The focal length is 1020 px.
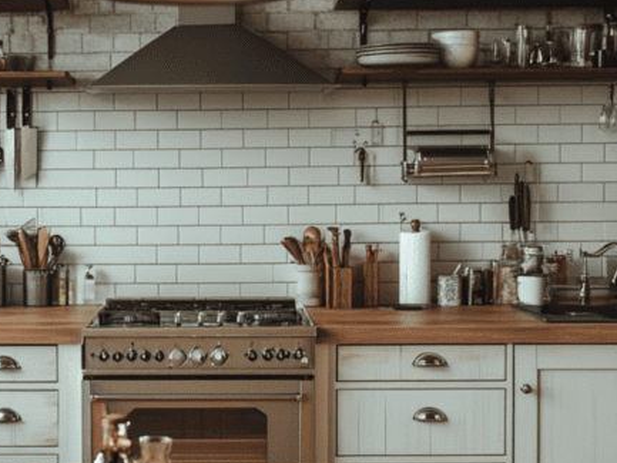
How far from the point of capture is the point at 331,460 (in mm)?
4118

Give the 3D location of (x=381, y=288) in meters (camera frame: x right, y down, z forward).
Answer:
(0.35, 0.28, 5.01)

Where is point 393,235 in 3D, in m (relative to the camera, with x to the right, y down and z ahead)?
(0.41, 0.02, 5.00)

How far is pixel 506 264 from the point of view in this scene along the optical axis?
4.97 meters

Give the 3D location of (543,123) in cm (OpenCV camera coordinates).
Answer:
(111, -52, 502)

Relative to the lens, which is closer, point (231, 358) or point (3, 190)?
point (231, 358)

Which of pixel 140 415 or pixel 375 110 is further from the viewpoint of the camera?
pixel 375 110

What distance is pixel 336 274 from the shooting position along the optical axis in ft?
15.5

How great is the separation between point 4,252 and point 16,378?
952 mm

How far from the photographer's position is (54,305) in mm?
4729

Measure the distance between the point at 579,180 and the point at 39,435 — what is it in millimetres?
2791

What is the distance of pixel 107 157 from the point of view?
484cm

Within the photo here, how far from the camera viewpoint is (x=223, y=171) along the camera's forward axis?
4.91 m

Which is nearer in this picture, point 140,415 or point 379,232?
point 140,415

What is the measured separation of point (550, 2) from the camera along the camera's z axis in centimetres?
488

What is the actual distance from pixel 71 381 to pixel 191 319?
56 cm

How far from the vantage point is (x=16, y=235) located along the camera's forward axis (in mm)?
4760

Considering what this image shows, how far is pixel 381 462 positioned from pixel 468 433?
0.37 m

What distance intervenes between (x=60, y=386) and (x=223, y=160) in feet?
4.67

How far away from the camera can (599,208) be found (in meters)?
5.06

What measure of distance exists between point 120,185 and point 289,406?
4.84ft
